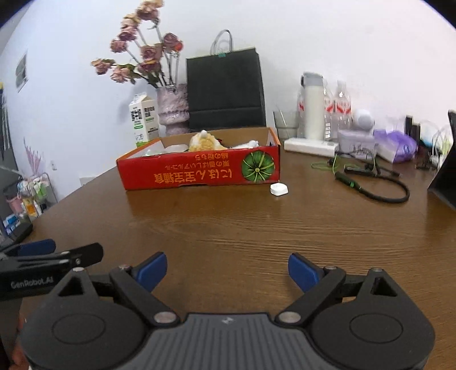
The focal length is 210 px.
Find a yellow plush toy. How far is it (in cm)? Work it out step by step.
Position in the image: (204, 142)
Opposite edges: (206, 131), (207, 151)
Apparent span = √((207 - 206)² + (151 - 131)²) = 20 px
Actual span ≈ 3.5 cm
Depth = focal length · actual span / apparent span = 210 · 3.5 / 20 = 36.8 cm
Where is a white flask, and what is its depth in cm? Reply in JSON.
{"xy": [313, 108], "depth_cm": 52.7}
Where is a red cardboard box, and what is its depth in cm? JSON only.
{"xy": [199, 172], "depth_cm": 37.7}
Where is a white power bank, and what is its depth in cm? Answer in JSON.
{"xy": [311, 146], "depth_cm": 51.3}
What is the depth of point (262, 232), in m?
0.255
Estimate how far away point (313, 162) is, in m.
0.471
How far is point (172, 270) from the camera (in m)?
0.210
